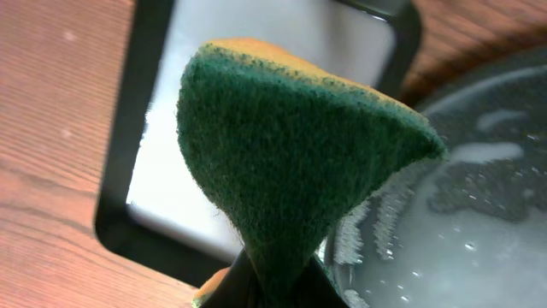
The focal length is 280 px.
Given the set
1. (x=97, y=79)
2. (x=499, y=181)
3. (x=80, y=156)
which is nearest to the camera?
(x=499, y=181)

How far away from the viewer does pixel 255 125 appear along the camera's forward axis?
69 millimetres

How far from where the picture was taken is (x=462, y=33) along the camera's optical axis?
203 millimetres

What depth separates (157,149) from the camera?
10.06 inches

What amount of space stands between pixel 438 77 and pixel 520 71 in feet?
0.173

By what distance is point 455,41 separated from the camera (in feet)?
0.673

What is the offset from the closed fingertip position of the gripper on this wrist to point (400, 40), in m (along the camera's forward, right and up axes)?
(0.105, 0.092, 0.116)

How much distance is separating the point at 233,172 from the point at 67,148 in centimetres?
27.9

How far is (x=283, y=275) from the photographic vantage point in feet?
0.244

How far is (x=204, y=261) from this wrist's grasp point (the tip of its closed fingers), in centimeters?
20.8

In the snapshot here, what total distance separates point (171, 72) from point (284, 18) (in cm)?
10.4

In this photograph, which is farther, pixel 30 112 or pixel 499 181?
pixel 30 112

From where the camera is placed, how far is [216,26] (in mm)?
221

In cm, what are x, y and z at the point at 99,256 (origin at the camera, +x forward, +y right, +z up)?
(30.4, -19.5, -11.3)

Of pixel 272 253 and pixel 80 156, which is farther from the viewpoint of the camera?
pixel 80 156

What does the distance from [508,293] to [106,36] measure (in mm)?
426

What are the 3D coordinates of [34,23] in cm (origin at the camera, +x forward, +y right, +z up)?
(24.1, -21.1, 11.5)

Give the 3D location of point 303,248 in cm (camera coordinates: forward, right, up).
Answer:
(7.4, 0.8, -2.5)

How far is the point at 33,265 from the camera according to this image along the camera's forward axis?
0.321 meters

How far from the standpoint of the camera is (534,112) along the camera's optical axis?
8.16 inches

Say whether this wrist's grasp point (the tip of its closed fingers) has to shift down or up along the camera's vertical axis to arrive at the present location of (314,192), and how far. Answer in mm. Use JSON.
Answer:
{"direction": "up", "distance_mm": 24}

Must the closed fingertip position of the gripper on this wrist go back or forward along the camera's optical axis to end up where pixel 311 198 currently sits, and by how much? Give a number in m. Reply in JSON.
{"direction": "back", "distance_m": 0.023}

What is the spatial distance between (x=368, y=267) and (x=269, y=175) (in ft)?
0.779

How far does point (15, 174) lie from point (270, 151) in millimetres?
349

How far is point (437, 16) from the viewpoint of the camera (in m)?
0.202

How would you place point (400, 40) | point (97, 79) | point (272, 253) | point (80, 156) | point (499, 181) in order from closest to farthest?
point (272, 253), point (400, 40), point (499, 181), point (97, 79), point (80, 156)

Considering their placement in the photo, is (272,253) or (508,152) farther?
(508,152)
